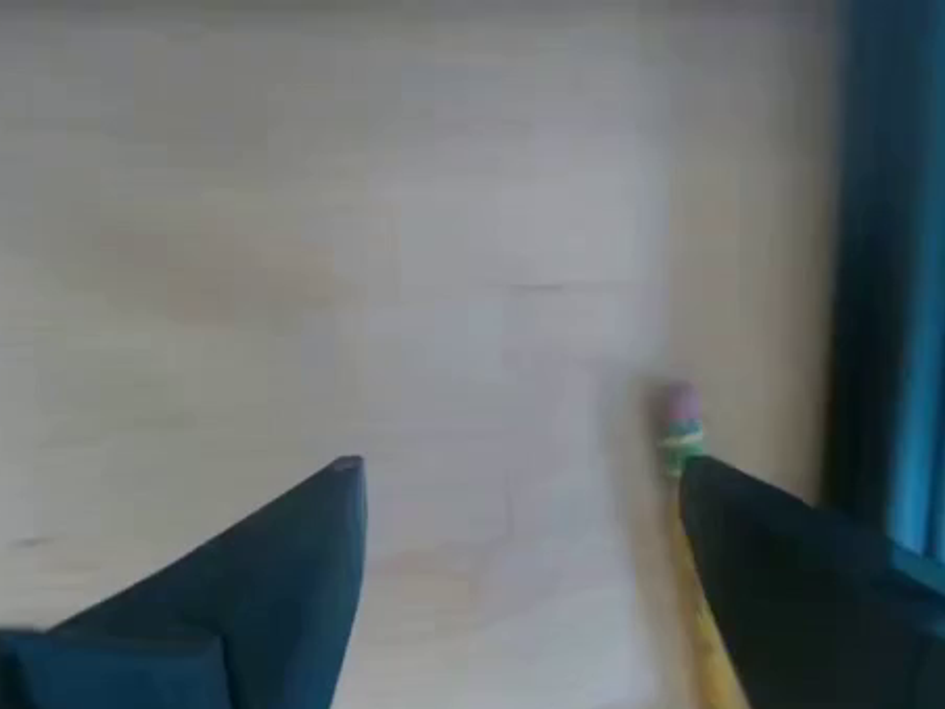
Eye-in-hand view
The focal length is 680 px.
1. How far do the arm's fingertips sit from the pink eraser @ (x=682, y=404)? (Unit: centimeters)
roughly 4.1cm
